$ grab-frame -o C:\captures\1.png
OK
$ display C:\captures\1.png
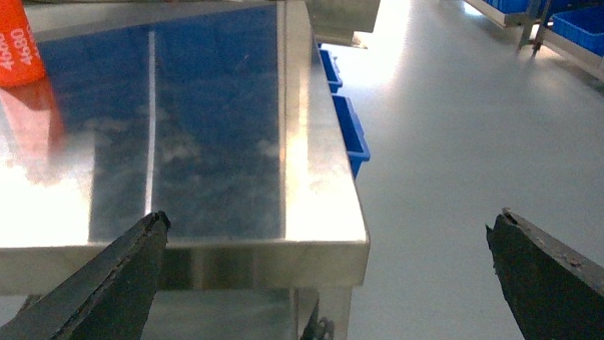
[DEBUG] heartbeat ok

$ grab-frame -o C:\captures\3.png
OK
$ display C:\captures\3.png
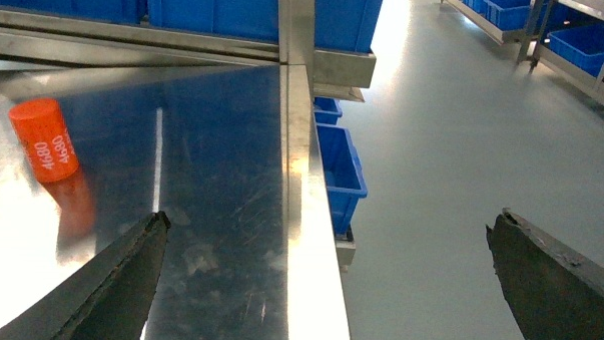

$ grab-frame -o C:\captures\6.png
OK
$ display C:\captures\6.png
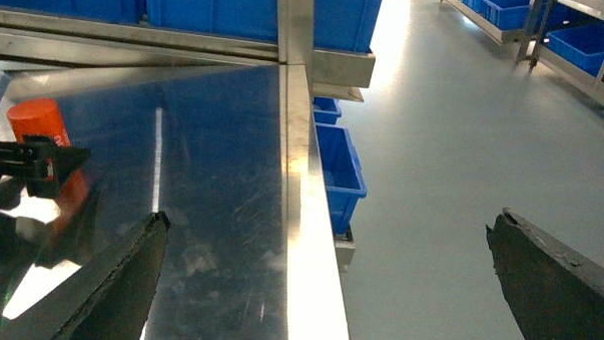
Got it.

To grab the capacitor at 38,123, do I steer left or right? Left, that's it.
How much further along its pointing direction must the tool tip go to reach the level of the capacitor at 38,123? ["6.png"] About 28.2 cm.
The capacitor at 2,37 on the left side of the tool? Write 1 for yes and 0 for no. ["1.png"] 1
